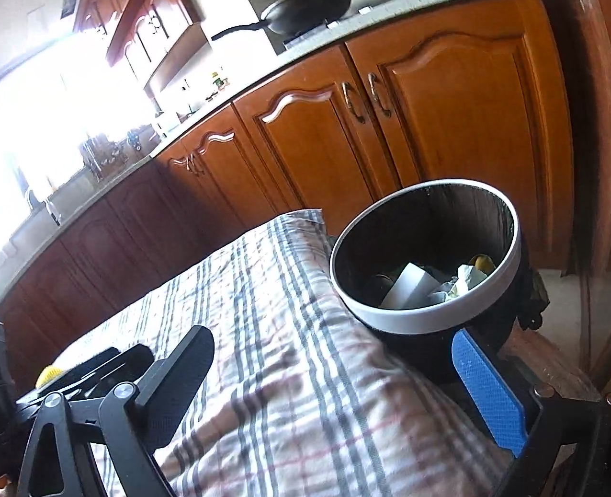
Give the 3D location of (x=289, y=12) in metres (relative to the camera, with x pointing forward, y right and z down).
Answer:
(0.699, -0.067, -0.728)

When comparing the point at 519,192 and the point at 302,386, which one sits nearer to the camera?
the point at 302,386

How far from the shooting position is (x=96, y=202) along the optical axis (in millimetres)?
1289

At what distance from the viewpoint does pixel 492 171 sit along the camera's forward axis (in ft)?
1.82

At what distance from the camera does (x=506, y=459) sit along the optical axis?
0.12 meters

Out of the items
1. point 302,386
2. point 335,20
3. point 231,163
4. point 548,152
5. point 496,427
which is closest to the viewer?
point 496,427

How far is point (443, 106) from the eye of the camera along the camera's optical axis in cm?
52.9

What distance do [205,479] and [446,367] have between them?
9.36 inches

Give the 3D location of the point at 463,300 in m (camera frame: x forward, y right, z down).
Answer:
(0.194, 0.116, 0.039)

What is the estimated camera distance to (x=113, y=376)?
0.428ft

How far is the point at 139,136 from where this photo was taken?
5.590 feet

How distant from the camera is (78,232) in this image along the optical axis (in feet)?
4.02

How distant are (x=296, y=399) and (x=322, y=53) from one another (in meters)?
0.70

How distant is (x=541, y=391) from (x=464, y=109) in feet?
2.03

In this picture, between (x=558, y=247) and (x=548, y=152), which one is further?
(x=558, y=247)

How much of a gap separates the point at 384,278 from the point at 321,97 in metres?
0.55

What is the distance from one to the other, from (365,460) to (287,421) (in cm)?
7.4

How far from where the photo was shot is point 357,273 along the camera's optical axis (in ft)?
1.10

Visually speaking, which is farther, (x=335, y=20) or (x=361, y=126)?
(x=335, y=20)

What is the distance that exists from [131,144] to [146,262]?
0.84 meters

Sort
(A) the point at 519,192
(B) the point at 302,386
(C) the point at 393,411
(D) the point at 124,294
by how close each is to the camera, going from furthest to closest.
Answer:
(D) the point at 124,294 > (A) the point at 519,192 > (B) the point at 302,386 > (C) the point at 393,411

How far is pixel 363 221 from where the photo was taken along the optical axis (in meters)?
0.36

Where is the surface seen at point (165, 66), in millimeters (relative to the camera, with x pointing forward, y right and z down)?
(1457, -914, -1133)
